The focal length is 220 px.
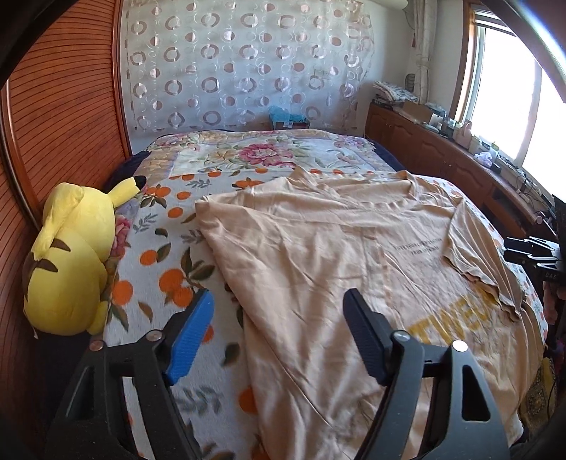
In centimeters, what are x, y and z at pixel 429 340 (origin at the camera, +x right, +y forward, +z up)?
(14.1, 15.2, -9.5)

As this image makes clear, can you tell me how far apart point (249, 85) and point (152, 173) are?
1354 millimetres

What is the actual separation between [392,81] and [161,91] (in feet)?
7.299

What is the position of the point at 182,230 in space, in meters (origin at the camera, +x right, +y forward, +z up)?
(-0.106, 0.227, 0.009)

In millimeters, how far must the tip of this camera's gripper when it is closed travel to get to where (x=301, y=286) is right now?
57

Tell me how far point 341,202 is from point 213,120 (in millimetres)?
1810

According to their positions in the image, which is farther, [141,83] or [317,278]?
[141,83]

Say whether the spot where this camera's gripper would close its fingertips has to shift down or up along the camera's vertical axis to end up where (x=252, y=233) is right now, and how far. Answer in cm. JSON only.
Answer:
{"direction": "up", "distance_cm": 4.0}

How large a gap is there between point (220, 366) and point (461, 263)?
1.028 feet

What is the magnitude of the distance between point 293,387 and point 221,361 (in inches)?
2.15

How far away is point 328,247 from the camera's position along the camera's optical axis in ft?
0.711

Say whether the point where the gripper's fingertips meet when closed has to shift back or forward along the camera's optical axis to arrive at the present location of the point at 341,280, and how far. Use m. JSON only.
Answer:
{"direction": "forward", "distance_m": 0.058}

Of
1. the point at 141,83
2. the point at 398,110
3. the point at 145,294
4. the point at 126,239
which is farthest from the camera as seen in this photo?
the point at 398,110

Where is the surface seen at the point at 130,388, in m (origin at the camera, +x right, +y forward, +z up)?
(-0.109, 0.106, -0.112)

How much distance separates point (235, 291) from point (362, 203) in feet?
0.690

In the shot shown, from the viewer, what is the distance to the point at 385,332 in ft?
0.240

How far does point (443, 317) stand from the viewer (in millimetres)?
168

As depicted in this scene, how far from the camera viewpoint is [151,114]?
1.456 meters

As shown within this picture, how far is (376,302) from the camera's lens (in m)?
0.176

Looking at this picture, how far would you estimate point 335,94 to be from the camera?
5.418 ft

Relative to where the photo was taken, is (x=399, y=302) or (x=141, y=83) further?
(x=141, y=83)

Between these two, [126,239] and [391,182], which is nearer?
[126,239]

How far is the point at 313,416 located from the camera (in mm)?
105

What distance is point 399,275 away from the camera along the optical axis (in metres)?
0.204

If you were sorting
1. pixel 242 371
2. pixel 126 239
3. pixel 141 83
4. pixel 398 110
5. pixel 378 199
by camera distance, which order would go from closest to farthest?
pixel 242 371 < pixel 126 239 < pixel 378 199 < pixel 141 83 < pixel 398 110

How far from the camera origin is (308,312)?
0.165 meters

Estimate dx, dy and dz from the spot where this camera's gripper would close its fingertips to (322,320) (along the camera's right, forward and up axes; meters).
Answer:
(0.034, 0.028, -0.028)
